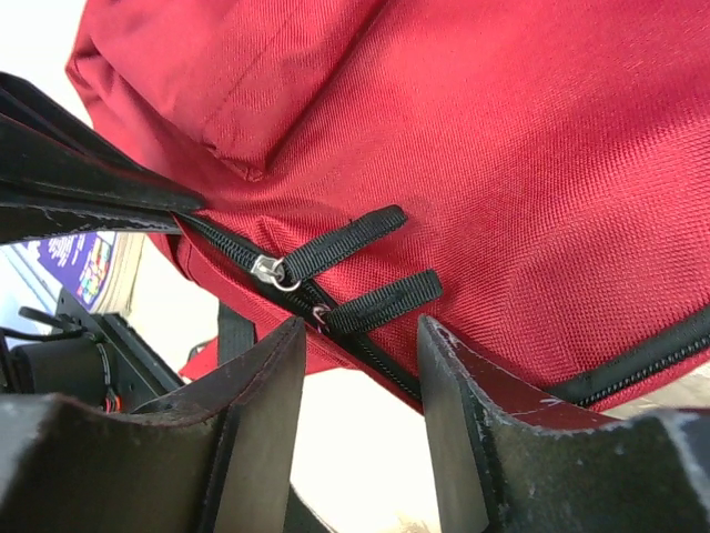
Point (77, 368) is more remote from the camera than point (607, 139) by 8in.
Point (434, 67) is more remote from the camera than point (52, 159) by 2in.
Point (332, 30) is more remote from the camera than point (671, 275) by 2in.
